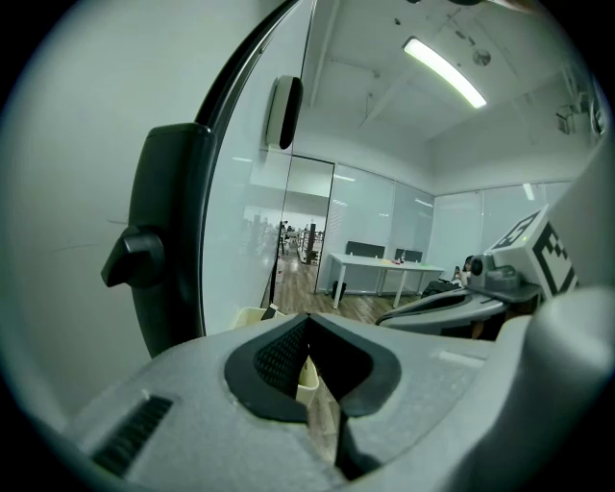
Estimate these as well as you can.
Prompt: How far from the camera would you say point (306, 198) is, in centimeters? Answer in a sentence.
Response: The camera sees point (306, 198) at a depth of 297 centimeters.

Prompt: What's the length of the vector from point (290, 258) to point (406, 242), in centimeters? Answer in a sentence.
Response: The real-world distance between point (290, 258) and point (406, 242) is approximately 278 centimeters.

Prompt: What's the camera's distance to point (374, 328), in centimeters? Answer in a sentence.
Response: Point (374, 328) is at a depth of 7 centimeters.

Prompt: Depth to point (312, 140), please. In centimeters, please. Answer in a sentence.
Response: Point (312, 140) is at a depth of 238 centimeters.

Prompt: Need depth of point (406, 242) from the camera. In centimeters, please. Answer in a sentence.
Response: The z-distance from the camera to point (406, 242) is 281 centimeters.

